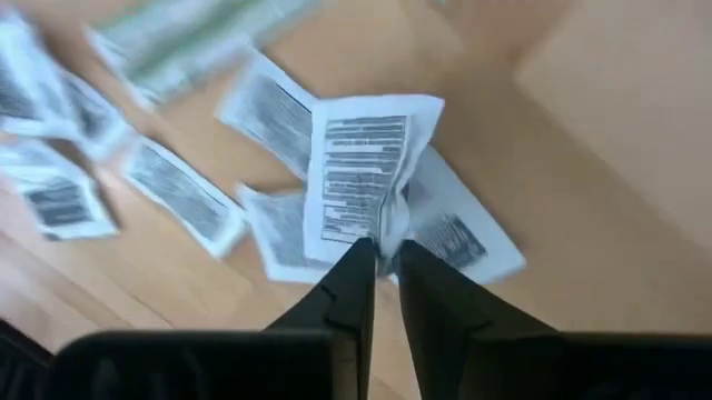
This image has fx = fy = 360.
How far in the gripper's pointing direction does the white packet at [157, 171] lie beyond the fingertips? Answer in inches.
The remaining forward travel before the fingers are even with the white packet at [157, 171] is 2.2in.
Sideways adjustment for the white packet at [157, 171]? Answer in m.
Seen from the wrist camera, the white packet at [157, 171] is offset from the fingertips by 0.099m to the left.
